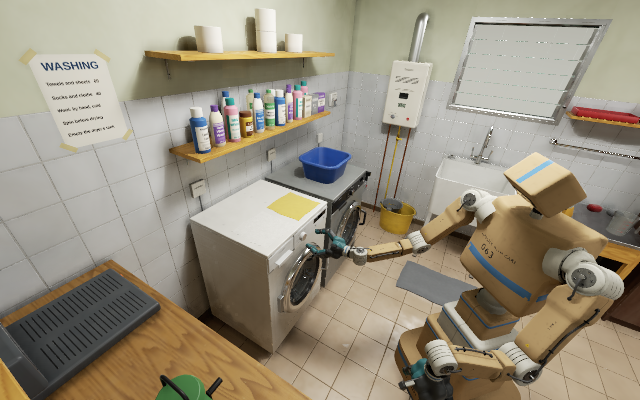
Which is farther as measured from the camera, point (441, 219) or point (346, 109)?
point (346, 109)

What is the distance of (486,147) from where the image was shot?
7.038ft

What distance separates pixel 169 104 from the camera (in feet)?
3.975

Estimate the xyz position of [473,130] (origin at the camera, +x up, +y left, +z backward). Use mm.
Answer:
(618, -1366, -2366)

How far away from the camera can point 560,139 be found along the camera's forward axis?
2.098m

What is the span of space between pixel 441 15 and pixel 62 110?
8.263 ft

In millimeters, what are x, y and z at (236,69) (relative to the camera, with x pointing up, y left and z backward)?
(725, 464, -1477)

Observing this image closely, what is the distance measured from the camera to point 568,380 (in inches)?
65.39

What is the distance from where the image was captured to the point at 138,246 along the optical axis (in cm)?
128.6

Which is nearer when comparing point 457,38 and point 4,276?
point 4,276

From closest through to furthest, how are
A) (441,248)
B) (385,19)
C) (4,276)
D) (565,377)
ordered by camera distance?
(4,276)
(565,377)
(385,19)
(441,248)

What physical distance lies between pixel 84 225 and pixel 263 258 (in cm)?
72.4

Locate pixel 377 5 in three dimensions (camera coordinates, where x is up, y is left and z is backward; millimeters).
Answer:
(1701, -503, -2325)

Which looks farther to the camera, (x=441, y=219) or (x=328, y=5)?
(x=328, y=5)

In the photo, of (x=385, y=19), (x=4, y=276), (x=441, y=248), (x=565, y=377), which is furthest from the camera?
(x=441, y=248)

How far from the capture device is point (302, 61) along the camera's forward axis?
6.481 feet

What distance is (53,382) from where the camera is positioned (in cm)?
72.4

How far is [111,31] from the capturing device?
95.3 centimetres

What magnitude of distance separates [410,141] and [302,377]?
2224mm

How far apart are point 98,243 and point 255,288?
727mm

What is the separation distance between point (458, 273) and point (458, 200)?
4.807ft

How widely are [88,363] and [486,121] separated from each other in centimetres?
284.6

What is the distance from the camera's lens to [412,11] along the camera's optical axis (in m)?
2.220
